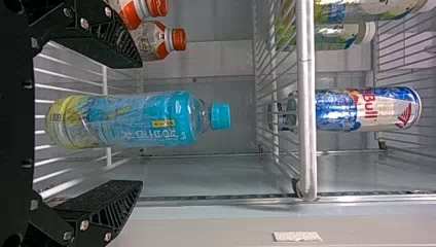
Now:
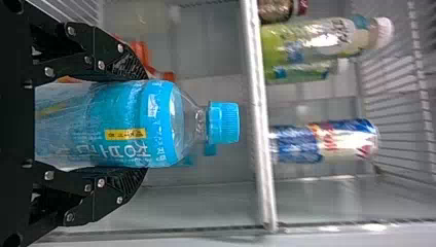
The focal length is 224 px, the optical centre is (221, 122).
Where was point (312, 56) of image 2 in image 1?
[354, 13]
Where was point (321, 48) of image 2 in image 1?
[366, 5]
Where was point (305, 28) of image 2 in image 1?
out of view
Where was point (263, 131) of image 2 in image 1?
[311, 91]
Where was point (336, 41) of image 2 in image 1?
out of view
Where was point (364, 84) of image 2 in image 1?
[378, 59]
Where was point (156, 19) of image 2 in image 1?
out of view
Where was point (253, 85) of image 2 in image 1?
[302, 38]
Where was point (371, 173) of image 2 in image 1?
[375, 148]
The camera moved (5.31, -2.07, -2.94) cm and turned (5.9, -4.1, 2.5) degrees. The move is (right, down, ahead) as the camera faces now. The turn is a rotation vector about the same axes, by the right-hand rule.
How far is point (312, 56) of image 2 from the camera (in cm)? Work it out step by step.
Match in image 1: (354, 13)
Lens distortion: small
With the camera's turn undone = (354, 13) rotated by (-5.9, 4.1, -2.5) degrees = (365, 30)
Disparity in x = 365 - 312 = 53 px
Pixels from centre = 365 - 221 = 144 px
Depth = (focal length * move right - pixels from centre * move ahead) / disparity = (224 * 5.31 - 144 * (-2.94)) / 53 = (1189.44 - (-423.36)) / 53 = 1612.8 / 53 = 30.4 cm
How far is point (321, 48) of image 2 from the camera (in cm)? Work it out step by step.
Match in image 1: (366, 5)
Lens distortion: small
With the camera's turn undone = (366, 5) rotated by (-5.9, 4.1, -2.5) degrees = (377, 22)
Disparity in x = 377 - 321 = 56 px
Pixels from centre = 377 - 221 = 156 px
Depth = (focal length * move right - pixels from centre * move ahead) / disparity = (224 * 5.31 - 156 * (-2.94)) / 56 = (1189.44 - (-458.64)) / 56 = 1648.08 / 56 = 29.4 cm
